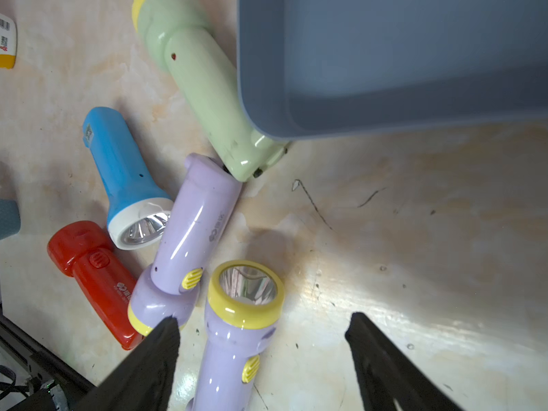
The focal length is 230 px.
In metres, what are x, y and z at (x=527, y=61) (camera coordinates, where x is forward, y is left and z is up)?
(0.099, -0.106, 0.056)

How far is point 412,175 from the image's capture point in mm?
120

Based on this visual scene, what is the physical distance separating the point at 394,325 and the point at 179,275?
0.13 metres

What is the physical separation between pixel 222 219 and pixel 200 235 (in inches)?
0.67

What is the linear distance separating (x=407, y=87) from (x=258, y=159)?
0.08m

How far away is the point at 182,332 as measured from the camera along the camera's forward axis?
0.20 meters

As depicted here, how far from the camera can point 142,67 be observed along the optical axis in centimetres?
19.8

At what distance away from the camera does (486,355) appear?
0.11m

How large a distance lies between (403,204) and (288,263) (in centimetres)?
7.5

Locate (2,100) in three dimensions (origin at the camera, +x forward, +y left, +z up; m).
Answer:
(0.338, 0.426, 0.153)

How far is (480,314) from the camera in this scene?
0.11 m

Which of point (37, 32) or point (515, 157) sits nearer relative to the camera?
point (515, 157)

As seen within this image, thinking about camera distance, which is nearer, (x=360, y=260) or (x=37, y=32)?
(x=360, y=260)

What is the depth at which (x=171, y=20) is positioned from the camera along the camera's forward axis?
0.13 meters

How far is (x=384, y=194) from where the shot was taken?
12.6 centimetres

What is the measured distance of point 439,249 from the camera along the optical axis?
118 mm

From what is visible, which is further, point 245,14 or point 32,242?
point 32,242

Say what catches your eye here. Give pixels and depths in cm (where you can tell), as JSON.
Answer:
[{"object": "lilac flashlight", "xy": [239, 341], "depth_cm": 12.5}, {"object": "pale green flashlight", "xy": [206, 89], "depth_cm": 13.0}, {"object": "red flashlight", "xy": [96, 277], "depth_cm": 19.9}, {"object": "blue flashlight", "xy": [122, 170], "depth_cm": 17.4}, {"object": "slate-blue tray", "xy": [264, 106]}]
